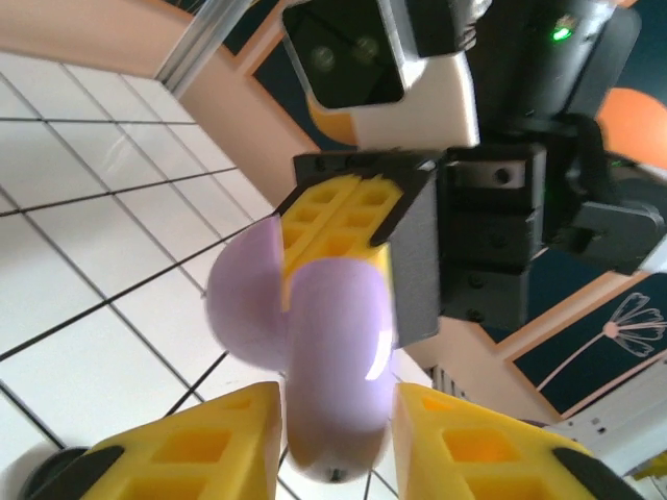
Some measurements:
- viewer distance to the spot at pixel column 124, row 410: 29 centimeters
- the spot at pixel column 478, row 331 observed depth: 75 centimeters
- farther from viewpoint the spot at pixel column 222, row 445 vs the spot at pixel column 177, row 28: the spot at pixel column 177, row 28
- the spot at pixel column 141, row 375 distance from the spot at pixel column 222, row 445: 28 centimeters
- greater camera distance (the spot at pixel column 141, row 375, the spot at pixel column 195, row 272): the spot at pixel column 195, row 272
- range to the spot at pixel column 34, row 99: 43 centimeters
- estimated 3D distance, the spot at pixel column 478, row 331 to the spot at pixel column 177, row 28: 74 centimeters
